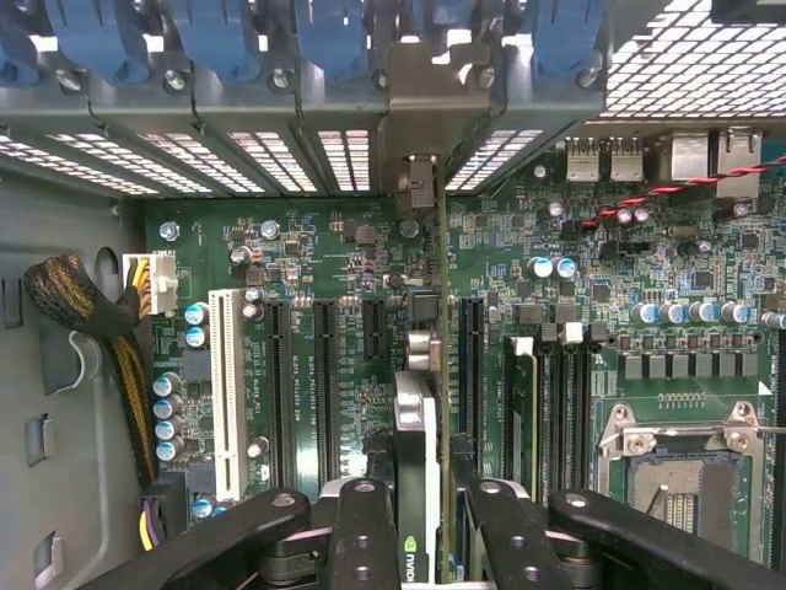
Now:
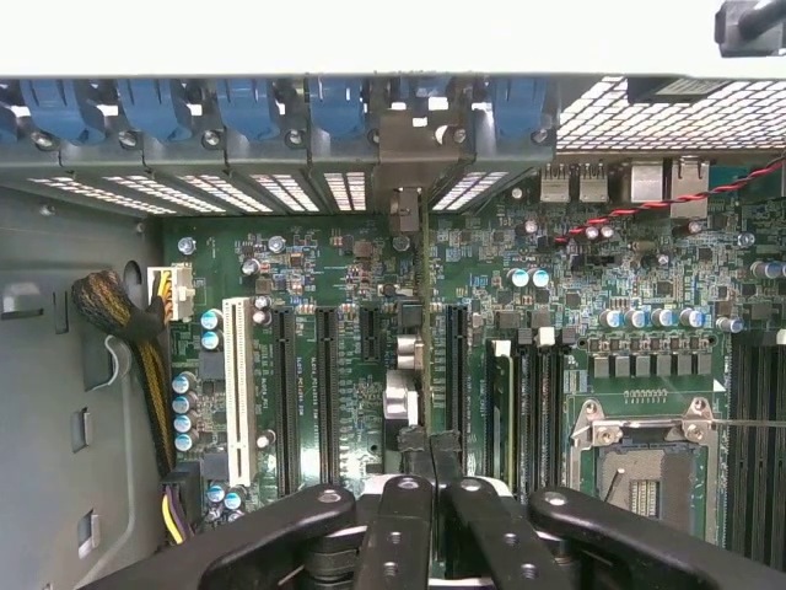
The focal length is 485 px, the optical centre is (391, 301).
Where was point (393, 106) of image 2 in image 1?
[403, 39]
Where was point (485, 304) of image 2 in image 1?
[503, 297]
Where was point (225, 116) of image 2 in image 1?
[187, 44]
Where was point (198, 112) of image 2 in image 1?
[158, 47]
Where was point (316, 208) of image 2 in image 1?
[313, 187]
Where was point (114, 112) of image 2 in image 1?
[53, 46]
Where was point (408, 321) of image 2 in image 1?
[421, 314]
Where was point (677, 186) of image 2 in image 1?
[724, 161]
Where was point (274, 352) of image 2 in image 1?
[267, 350]
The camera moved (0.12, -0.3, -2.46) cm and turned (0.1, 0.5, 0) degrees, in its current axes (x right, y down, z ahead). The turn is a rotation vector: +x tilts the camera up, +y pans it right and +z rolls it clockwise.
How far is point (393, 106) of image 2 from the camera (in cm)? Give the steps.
Same point in image 1: (403, 39)
Lens distortion: small
Without the rotation = (403, 39) rotated by (-0.1, -0.5, 0) degrees = (399, 40)
Disparity in y = 40 - 106 = -66 px
Pixels from centre = 40 - 301 = -261 px
Depth = (focal length * move down - pixels from centre * move ahead) / disparity = (485 * (-0.3) - (-261) * (-2.46)) / (-66) = (-145.5 - 642.06) / (-66) = -787.56 / (-66) = 11.9 cm
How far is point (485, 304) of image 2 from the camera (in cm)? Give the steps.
Same point in image 1: (503, 297)
Lens distortion: small
Without the rotation = (503, 297) rotated by (-0.1, -0.5, 0) degrees = (499, 298)
Disparity in x = 499 - 485 = 14 px
Pixels from centre = 499 - 391 = 108 px
Depth = (focal length * move right - pixels from centre * move ahead) / disparity = (485 * 0.12 - 108 * (-2.46)) / 14 = (58.2 - (-265.68)) / 14 = 323.88 / 14 = 23.1 cm
